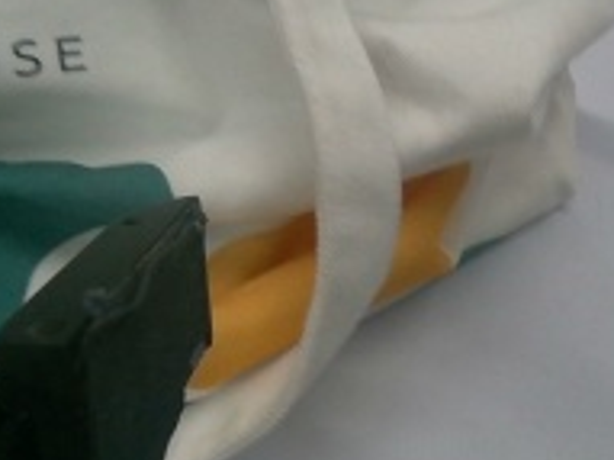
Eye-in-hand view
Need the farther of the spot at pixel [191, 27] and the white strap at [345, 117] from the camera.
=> the spot at pixel [191, 27]
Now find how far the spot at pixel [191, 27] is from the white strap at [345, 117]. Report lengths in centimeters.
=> 7.4 cm
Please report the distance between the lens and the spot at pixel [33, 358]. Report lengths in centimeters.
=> 6.8 cm
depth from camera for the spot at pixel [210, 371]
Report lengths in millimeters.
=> 164 mm
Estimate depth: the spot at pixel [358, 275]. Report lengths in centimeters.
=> 15.3 cm
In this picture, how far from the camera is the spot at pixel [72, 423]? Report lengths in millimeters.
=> 70 mm
